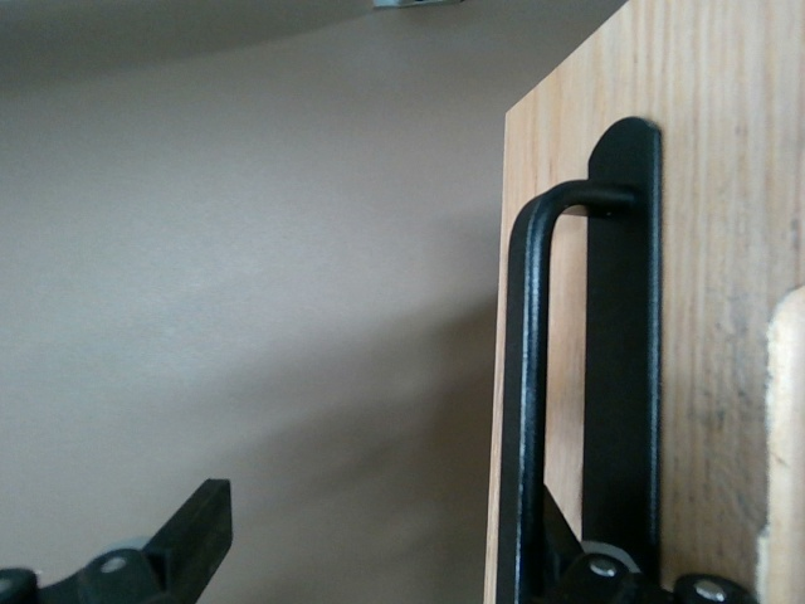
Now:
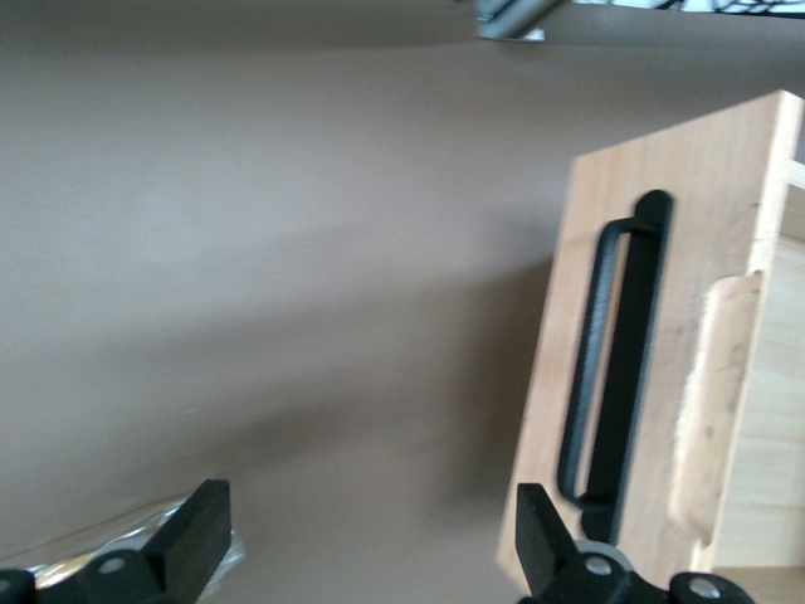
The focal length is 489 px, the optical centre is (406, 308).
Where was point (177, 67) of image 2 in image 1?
out of view
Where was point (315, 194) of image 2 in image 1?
[181, 250]
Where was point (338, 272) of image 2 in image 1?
[231, 346]
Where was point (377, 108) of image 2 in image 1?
[249, 125]
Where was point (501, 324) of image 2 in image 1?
[474, 373]
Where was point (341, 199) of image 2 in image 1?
[219, 250]
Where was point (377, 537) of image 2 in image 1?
out of view
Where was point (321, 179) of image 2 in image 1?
[186, 229]
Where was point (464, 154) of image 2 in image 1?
[381, 160]
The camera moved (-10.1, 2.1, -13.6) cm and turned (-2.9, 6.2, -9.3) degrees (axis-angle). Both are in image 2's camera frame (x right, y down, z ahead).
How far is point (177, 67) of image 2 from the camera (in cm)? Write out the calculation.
Same point in image 1: out of view, so can't triangulate
Estimated depth ≈ 41.4 cm
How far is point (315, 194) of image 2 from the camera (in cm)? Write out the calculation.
Same point in image 1: (181, 250)
Lens distortion: small
Without the rotation = (181, 250) rotated by (2.9, -6.2, 9.3) degrees = (127, 178)
Shift in x = 127 - 315 = -188 px
Pixels from centre = 127 - 406 = -279 px
Depth = (focal length * move right - pixels from centre * move ahead) / shift = (489 * (-10.1) - (-279) * (-13.6)) / (-188) = (-4938.9 - 3794.4) / (-188) = -8733.3 / (-188) = 46.5 cm
